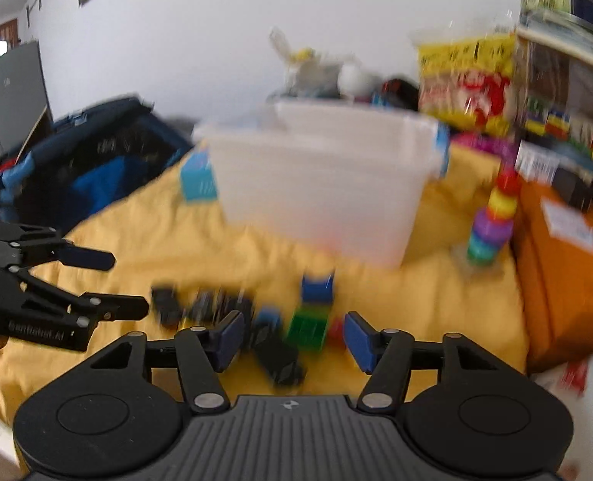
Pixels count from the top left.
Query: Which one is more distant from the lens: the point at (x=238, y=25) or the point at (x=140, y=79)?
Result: the point at (x=140, y=79)
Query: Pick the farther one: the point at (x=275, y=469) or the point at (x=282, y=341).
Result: the point at (x=282, y=341)
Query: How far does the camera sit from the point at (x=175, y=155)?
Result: 895 millimetres
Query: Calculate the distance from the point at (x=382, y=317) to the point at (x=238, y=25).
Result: 911 millimetres
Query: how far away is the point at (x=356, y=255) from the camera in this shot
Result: 313 millimetres
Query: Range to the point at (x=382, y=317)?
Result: 261 millimetres
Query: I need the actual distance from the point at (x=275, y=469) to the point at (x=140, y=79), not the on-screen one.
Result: 1357 millimetres
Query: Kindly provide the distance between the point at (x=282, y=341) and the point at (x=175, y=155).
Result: 872 millimetres
